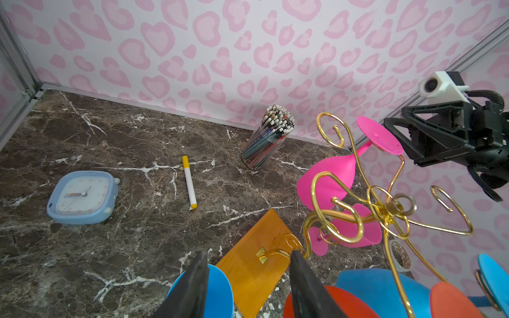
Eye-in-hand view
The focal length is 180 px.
If you cut the picture in two and binned the half without the clock, which half, left or right, did you bin?
right
Suppose the image were accidentally flipped top-to-bottom. On which side of centre would the clock then be, left or right?
left
